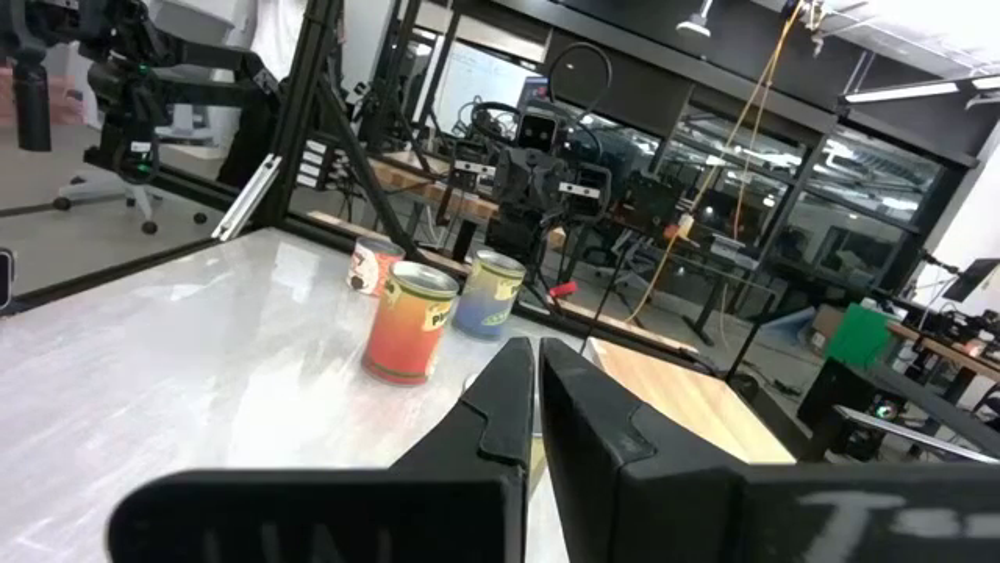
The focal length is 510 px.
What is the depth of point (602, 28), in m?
3.179
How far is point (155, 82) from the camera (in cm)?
55.8
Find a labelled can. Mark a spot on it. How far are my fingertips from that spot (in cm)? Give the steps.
Where the fingertips would meet: at (548, 372), depth ≈ 10.9 cm
Labelled can: at (422, 290), depth ≈ 44.1 cm
Ahead = object depth - fingertip depth = 44.1 - 10.9 = 33.2 cm
Right of the fingertips ≈ -7.6 cm
Down from the fingertips ≈ -1.4 cm
Total distance = sqrt(ahead^2 + right^2 + down^2) = sqrt(33.2^2 + (-7.6)^2 + (-1.4)^2) = 34.1 cm
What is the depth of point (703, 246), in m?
3.698
